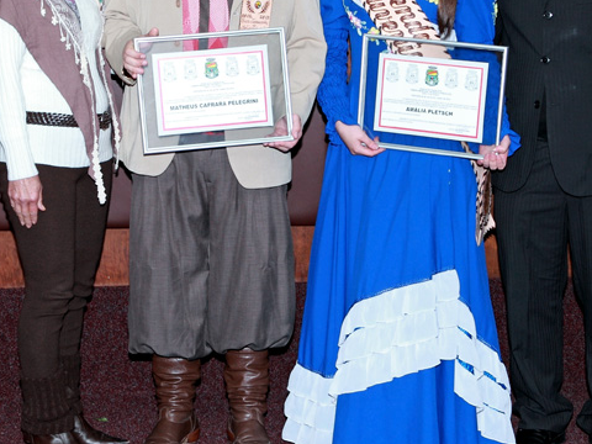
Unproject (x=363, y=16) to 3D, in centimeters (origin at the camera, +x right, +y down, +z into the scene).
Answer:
(16, -49, 232)

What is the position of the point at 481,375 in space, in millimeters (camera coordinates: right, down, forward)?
(451, 371, 2416)

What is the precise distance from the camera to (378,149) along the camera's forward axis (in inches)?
92.0

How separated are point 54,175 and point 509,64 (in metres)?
1.14

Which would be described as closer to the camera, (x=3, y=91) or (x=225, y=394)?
(x=3, y=91)

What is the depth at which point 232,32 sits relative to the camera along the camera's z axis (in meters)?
2.21

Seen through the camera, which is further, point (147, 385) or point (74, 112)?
point (147, 385)

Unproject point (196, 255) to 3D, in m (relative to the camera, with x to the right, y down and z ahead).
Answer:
(-0.24, 0.08, 2.44)

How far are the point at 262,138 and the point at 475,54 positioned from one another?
1.77ft

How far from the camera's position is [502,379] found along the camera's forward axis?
8.04 ft

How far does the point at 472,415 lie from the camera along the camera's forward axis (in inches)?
94.8

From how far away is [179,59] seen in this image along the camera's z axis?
222 centimetres

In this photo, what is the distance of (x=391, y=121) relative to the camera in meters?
2.29

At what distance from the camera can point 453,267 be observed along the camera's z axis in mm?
2384

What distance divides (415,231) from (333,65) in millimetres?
447

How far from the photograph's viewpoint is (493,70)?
7.55 feet

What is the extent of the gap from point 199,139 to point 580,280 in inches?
41.1

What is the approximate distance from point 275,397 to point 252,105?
41.0 inches

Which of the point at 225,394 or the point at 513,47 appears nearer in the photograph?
the point at 513,47

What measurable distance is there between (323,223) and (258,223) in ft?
0.56

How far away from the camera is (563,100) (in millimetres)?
2361
